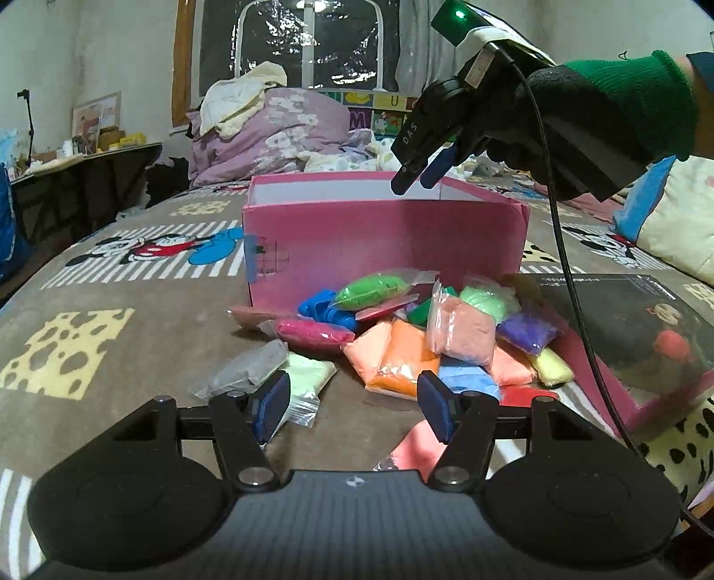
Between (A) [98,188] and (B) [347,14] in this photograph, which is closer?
(B) [347,14]

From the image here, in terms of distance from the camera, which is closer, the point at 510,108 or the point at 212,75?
the point at 510,108

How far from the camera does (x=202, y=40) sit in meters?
1.333

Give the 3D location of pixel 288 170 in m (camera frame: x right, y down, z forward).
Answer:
(-0.249, -0.482, 1.185)

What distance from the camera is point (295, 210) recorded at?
0.250m

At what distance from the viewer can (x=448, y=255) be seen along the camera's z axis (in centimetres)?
29.9

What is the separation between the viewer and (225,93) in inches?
45.63

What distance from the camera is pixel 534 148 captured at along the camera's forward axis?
204 mm

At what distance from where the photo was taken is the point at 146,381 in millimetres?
209

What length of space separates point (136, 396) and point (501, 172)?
177.0 centimetres

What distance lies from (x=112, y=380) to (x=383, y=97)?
5.989 feet

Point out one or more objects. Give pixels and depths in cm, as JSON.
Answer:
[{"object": "pink box lid", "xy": [634, 339], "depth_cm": 22.6}, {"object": "pale green packet", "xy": [308, 375], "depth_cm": 20.7}, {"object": "grey packet", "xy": [250, 368], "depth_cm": 18.4}]

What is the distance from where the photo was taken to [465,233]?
0.295 m

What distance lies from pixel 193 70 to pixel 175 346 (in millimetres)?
1943

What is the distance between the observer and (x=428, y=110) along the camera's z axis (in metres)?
0.209

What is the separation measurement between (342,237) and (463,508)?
23.7cm

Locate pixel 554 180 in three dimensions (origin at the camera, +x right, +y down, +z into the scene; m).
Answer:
(0.148, -0.086, 0.204)
